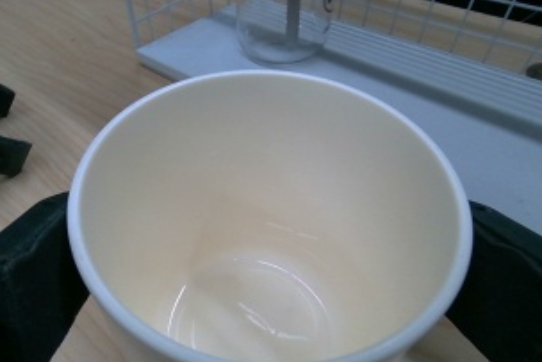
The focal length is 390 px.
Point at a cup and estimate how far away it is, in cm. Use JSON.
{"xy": [270, 214], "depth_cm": 14.1}
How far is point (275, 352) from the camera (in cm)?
12.5
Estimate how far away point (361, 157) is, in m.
0.103
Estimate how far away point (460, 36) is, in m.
0.350
